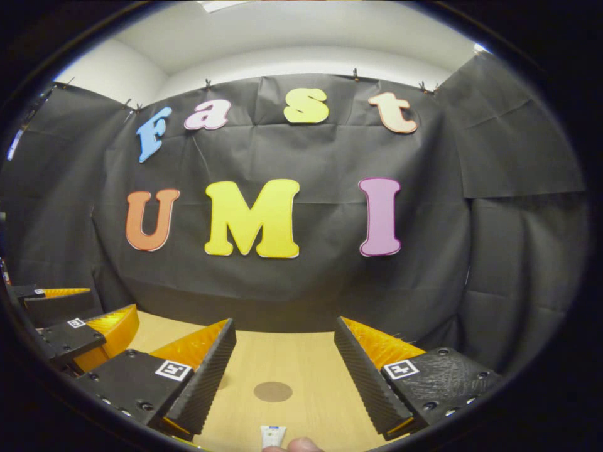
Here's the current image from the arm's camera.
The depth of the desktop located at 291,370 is 42.2 cm.
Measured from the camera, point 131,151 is 71.0 cm away.
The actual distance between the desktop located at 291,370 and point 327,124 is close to 101.3 cm.
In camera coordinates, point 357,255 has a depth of 67.2 cm.
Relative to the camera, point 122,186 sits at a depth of 68.4 cm.
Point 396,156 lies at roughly 72.0 cm from the camera.
